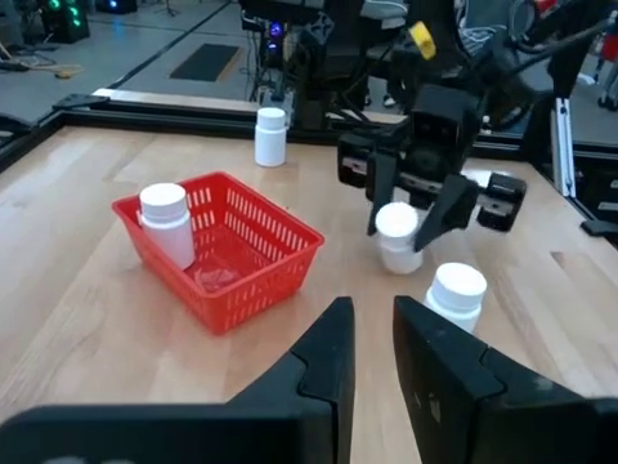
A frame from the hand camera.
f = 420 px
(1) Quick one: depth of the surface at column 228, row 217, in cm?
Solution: 43.0 centimetres
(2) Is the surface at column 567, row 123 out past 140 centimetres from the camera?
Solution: no
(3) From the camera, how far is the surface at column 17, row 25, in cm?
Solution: 358.3 centimetres
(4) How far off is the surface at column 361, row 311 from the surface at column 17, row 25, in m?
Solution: 4.431 metres
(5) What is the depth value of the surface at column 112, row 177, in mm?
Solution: 519 millimetres
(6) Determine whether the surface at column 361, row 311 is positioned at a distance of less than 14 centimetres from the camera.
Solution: no
